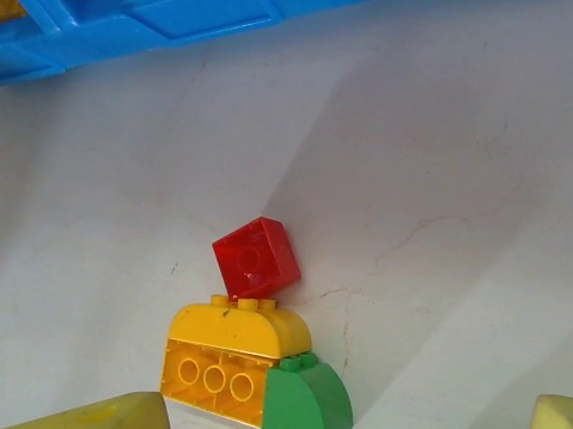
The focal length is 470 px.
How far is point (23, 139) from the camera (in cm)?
33.5
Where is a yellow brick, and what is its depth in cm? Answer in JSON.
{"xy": [232, 357], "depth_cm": 22.6}
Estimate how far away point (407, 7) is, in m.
0.230
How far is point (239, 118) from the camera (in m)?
0.262
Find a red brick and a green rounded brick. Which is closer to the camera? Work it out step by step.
Red brick: at (256, 259), depth ≈ 22.5 cm
Green rounded brick: at (308, 403), depth ≈ 19.8 cm
Compare the depths: 19.8 < 22.5
Closer to the camera: green rounded brick
